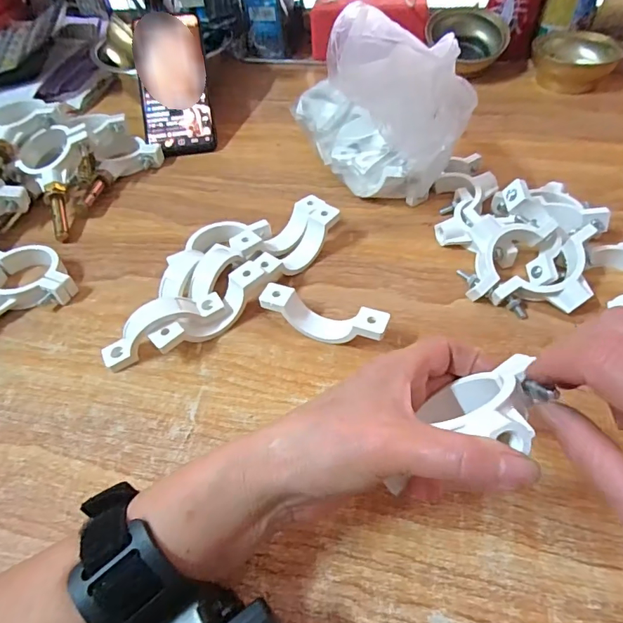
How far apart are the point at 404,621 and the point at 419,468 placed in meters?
0.102

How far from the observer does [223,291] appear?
34.6 centimetres

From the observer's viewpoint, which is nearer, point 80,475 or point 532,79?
point 80,475

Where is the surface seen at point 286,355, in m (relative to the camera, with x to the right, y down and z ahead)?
(-0.017, 0.031, 0.325)

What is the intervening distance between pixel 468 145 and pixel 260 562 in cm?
44.6

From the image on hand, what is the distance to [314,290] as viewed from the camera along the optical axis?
36.4 centimetres

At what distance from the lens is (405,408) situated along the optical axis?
7.54 inches

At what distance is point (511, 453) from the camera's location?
0.167 m

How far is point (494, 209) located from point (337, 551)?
1.025 ft

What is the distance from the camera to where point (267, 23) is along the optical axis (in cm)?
64.0

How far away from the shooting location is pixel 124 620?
0.174 metres

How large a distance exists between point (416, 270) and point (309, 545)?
220 mm

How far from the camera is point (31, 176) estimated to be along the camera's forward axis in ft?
1.476

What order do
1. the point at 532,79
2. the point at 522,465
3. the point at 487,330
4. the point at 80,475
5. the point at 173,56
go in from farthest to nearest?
1. the point at 532,79
2. the point at 173,56
3. the point at 487,330
4. the point at 80,475
5. the point at 522,465

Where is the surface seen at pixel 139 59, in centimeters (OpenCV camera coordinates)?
(-18.8, -27.6, 51.3)

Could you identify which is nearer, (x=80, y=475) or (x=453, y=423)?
(x=453, y=423)

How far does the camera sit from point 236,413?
29.6 centimetres

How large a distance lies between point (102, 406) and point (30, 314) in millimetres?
117

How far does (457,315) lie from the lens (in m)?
0.340

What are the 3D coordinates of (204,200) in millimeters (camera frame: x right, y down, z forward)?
(-104, -107, 451)

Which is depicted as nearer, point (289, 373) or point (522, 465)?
point (522, 465)

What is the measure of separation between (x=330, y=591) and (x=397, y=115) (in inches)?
12.86

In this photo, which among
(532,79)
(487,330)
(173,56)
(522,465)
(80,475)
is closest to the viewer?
(522,465)
